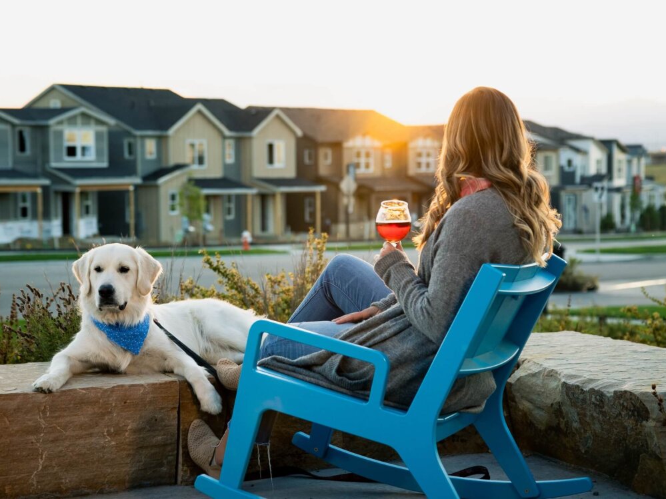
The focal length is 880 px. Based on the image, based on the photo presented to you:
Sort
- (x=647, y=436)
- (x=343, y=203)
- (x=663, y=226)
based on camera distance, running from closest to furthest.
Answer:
(x=647, y=436) < (x=343, y=203) < (x=663, y=226)

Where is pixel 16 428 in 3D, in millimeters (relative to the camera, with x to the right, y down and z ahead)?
(-1429, 809, 3963)

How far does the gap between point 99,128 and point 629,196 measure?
4448cm

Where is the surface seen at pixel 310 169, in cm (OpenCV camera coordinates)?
(-146, -515, 5653)

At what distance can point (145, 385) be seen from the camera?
4.17m

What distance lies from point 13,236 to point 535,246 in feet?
137

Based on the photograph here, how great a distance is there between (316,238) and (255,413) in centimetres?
429

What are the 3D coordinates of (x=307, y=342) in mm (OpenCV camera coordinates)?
(-99, 352, 3342)

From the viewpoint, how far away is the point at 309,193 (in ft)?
180

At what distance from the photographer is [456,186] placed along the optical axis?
3474 mm

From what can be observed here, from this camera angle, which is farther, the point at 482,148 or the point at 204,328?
the point at 204,328

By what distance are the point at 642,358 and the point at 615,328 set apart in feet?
20.5

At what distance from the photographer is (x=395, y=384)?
133 inches

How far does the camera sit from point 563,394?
14.5 ft

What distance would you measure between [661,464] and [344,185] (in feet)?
136

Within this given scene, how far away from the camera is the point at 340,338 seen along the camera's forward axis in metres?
3.56

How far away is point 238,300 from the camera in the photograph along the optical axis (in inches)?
284

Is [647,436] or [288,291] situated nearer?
[647,436]

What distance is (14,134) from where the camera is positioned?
43.7 metres

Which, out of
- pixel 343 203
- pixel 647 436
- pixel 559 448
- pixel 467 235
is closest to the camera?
pixel 467 235

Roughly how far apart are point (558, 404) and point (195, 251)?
2858 cm

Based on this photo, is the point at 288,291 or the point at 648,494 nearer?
the point at 648,494

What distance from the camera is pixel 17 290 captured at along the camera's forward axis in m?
18.4
